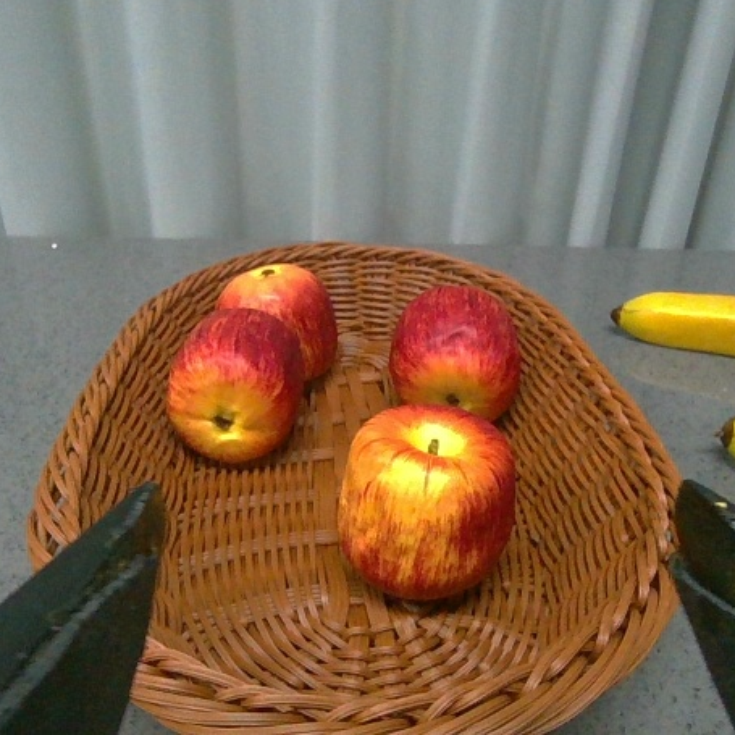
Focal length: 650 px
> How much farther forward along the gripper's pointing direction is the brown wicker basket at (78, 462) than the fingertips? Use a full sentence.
Along the gripper's pointing direction, the brown wicker basket at (78, 462) lies ahead of the fingertips by 11.1 cm.
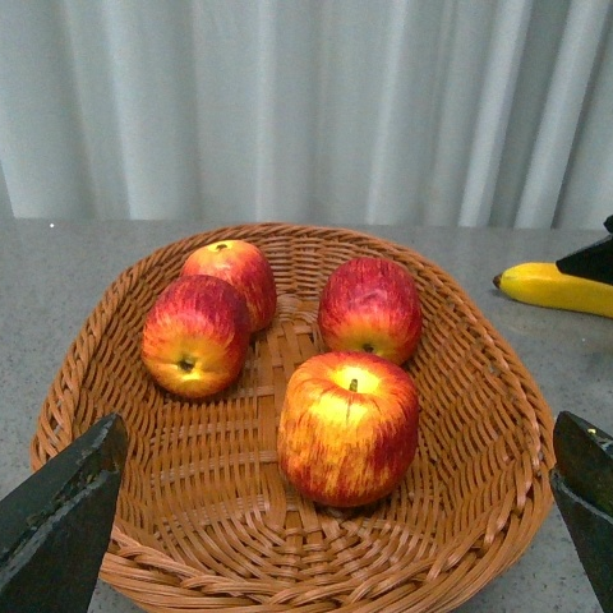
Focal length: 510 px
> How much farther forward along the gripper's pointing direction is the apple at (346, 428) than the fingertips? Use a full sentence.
Along the gripper's pointing direction, the apple at (346, 428) lies ahead of the fingertips by 8.9 cm.
